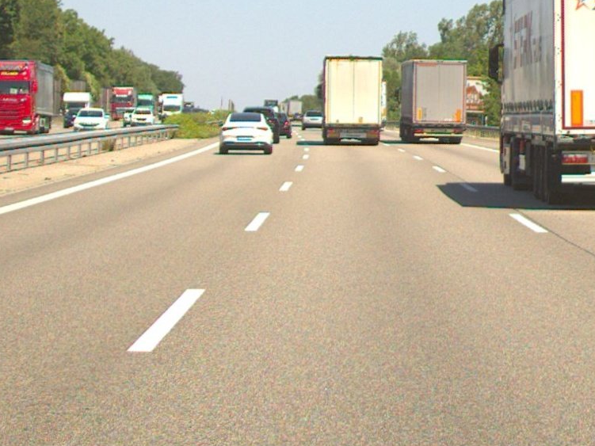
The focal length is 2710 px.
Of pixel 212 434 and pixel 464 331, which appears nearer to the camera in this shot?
pixel 212 434

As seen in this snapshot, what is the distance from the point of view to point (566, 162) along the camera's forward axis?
154ft

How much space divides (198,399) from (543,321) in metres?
5.90

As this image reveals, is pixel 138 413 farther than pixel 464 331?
No

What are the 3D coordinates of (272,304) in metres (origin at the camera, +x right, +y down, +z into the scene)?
(-0.19, 0.61, 20.60)

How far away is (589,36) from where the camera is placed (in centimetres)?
4080

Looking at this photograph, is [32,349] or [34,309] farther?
[34,309]

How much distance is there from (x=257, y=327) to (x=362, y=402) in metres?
4.82

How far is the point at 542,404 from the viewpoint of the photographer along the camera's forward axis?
14.0m

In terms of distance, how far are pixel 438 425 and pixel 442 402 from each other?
99 cm

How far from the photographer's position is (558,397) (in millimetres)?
14275

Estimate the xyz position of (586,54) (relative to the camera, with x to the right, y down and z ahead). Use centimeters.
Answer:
(438, -253, 4092)

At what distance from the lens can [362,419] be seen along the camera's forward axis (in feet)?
43.5

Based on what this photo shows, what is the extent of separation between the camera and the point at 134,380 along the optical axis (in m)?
15.1

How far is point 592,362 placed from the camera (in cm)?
1641

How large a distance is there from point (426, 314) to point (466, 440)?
745 centimetres

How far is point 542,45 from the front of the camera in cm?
5108

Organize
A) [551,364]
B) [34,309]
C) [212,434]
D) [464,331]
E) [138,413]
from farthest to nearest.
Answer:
[34,309] > [464,331] > [551,364] > [138,413] > [212,434]

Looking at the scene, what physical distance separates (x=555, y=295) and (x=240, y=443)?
10004 millimetres

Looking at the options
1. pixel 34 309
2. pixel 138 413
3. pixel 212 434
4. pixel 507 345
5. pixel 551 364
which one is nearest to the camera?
pixel 212 434

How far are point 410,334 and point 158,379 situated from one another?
3337 millimetres

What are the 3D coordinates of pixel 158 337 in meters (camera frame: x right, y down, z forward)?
(-0.90, 0.73, 17.68)

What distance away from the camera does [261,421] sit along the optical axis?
1320 cm
